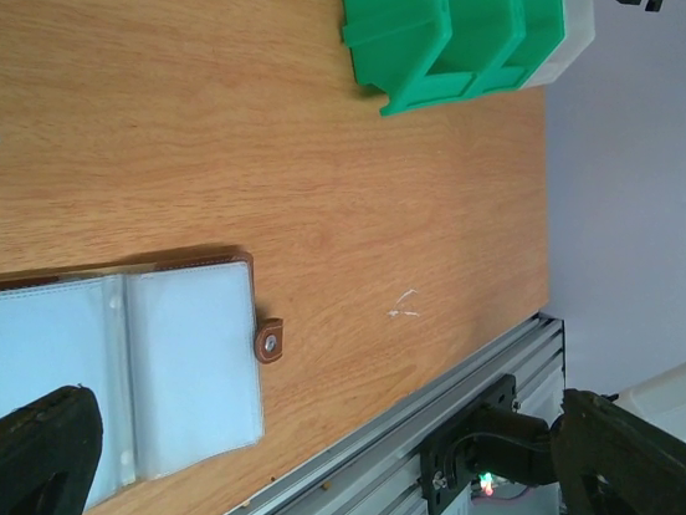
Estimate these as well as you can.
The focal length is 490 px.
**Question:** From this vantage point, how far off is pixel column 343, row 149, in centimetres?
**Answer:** 33.5 cm.

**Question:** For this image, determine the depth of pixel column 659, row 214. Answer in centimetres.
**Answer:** 62.6 cm.

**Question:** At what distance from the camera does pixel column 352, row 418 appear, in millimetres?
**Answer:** 355 mm.

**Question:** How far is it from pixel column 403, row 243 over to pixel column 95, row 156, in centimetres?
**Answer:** 25.0 cm.

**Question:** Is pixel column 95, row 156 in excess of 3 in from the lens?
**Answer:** Yes.

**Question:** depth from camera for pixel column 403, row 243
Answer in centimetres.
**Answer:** 39.7 cm.

